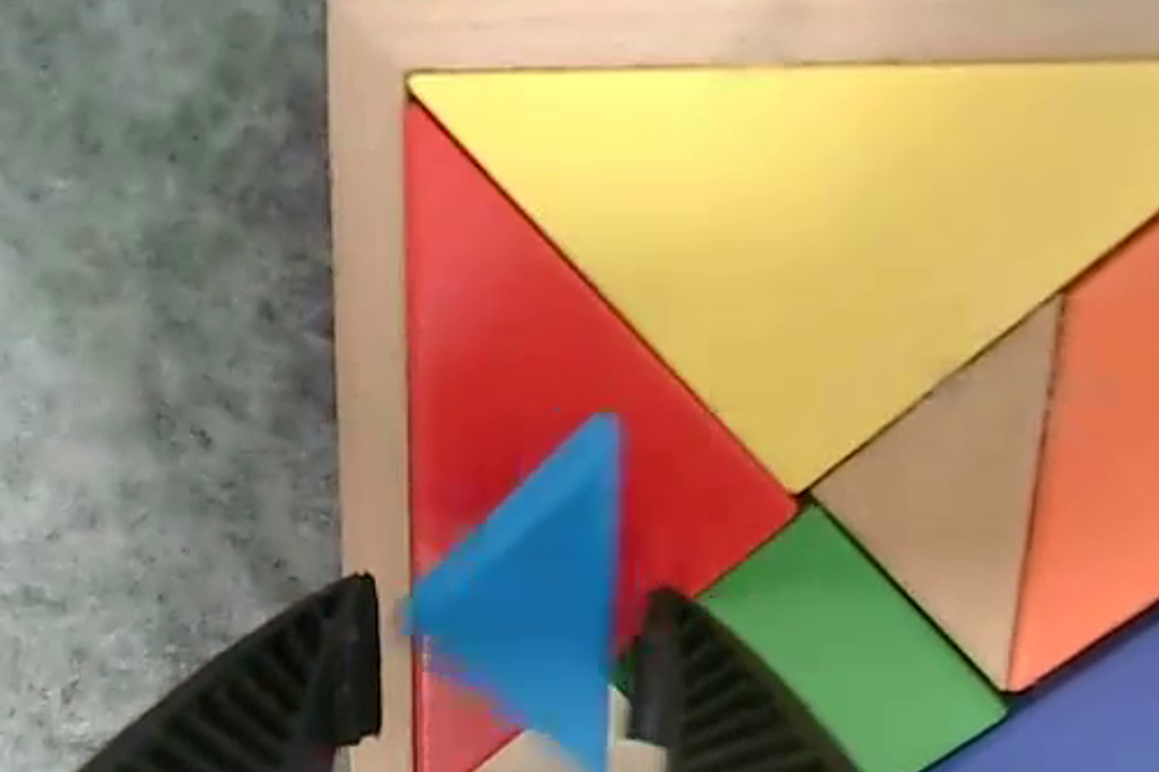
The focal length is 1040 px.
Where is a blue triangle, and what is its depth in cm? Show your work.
Pixel: (545, 583)
Endpoints: (414, 588), (616, 598)
Size in pixels = sqrt((616 - 414)^2 + (598 - 588)^2) = 202 px
Actual size: about 2.8 cm
Depth = focal length * actual size / size in pixels = 1040 * 2.8 / 202 = 14.4 cm
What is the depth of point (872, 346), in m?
0.127
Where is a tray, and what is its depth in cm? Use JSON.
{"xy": [367, 309], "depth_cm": 13.9}
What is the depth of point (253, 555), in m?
0.162
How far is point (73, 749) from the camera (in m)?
0.181
